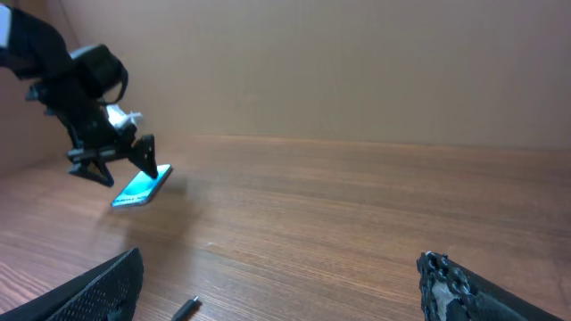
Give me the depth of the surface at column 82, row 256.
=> 16in
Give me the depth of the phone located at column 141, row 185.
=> 22in
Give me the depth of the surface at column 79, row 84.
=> 16in
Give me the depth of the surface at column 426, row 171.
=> 19in
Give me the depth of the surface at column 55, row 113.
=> 16in
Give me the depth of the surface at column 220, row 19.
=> 25in
